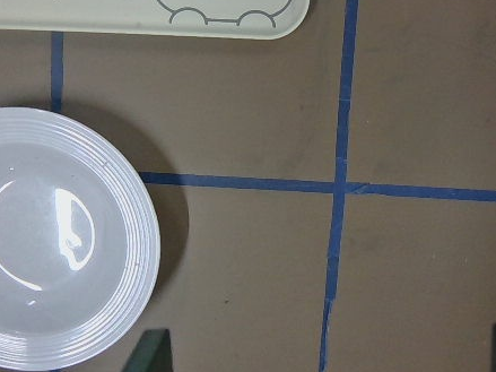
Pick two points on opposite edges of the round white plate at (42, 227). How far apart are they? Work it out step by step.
Real size ~ 22.4 cm
Opposite edges: (42, 111), (42, 369)
Apparent size = 369 - 111 = 258 px
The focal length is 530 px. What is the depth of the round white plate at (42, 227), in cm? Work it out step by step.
Depth = focal length * real size / apparent size = 530 * 22.4 / 258 = 46.0 cm
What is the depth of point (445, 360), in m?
0.486
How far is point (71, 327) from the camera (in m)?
0.457
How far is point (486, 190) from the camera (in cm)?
46.3
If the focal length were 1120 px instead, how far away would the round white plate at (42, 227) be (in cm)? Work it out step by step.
Depth = focal length * real size / apparent size = 1120 * 22.4 / 258 = 97.2 cm
